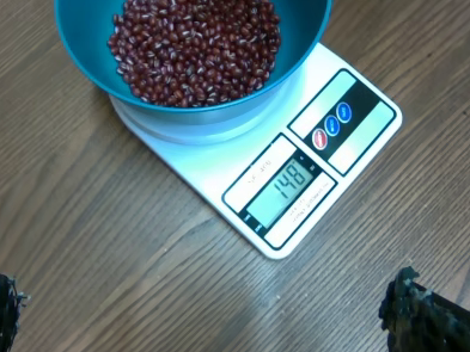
Along the tool axis, the scale display located at (287, 179) sits beyond the tool tip by 17.4 cm.
Laterally, the scale display located at (287, 179) lies away from the gripper tips by 5.9 cm right.
